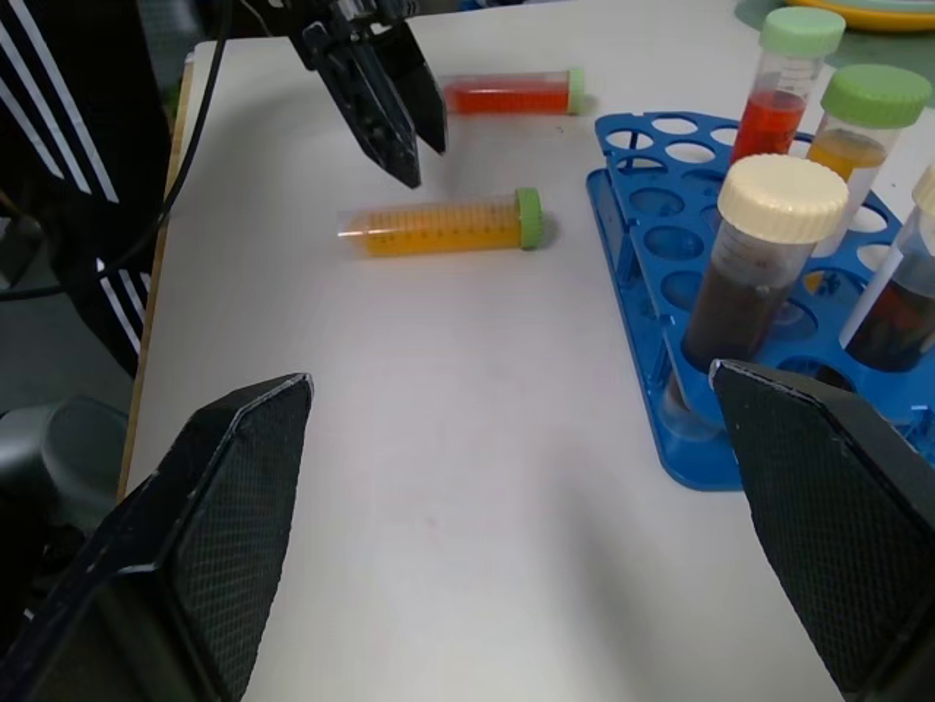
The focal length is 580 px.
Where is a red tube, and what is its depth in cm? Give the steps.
Position in the image: (513, 95)
Opposite edges: (514, 75), (514, 114)
Span in the image = 114 - 75 = 39 px
True span ~ 3.0 cm
Distance = focal length * true span / span in the image = 580 * 3.0 / 39 = 44.6 cm
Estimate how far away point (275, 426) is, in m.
0.082
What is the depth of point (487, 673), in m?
0.188
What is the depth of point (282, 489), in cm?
8.3
